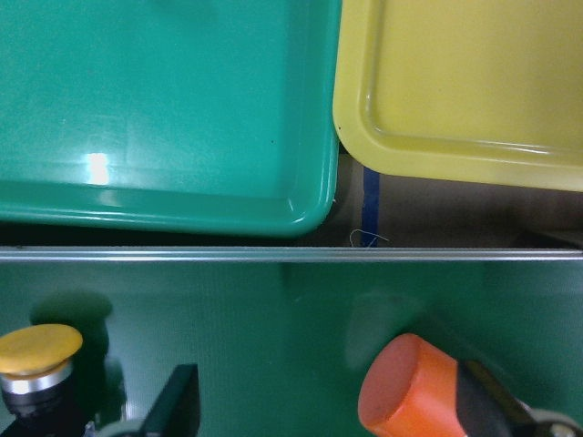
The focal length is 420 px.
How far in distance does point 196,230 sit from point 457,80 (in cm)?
17.9

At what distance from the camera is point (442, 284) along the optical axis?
201 millimetres

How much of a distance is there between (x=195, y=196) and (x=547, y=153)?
0.711 feet

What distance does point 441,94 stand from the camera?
0.26m

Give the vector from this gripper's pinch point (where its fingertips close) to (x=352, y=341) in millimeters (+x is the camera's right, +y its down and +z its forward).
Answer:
(17, 1, 44)

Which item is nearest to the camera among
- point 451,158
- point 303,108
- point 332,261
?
point 332,261

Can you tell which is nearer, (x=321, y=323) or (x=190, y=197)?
(x=321, y=323)

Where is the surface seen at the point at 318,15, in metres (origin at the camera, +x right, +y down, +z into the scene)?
(0.015, -0.115, 0.239)

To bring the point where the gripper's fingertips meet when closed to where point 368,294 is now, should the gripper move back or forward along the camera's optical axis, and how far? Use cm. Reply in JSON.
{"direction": "forward", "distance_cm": 4.1}

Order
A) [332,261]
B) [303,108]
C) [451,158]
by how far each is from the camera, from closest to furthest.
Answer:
[332,261] < [451,158] < [303,108]

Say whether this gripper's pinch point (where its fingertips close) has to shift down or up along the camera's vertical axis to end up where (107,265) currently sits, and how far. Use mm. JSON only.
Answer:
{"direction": "up", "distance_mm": 37}

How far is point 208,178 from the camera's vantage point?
10.30 inches

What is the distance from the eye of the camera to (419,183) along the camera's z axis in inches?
10.42

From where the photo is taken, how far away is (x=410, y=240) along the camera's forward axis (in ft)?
0.89

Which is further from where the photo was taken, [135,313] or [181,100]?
[181,100]

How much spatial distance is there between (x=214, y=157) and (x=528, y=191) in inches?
7.78

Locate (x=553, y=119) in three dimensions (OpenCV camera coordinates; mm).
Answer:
(160, -61, 258)

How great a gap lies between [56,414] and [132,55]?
19.6 centimetres

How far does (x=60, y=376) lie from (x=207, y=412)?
0.07 meters

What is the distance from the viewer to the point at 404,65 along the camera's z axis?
25.2 cm

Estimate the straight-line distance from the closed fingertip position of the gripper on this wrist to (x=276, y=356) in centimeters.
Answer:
4.9

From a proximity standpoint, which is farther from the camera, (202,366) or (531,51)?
(531,51)

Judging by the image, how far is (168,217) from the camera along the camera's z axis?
243 mm

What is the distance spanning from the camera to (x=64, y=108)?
254 mm

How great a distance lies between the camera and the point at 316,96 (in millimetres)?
242

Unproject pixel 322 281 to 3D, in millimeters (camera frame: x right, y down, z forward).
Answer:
(14, 29, 200)

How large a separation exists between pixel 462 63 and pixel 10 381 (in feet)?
0.95
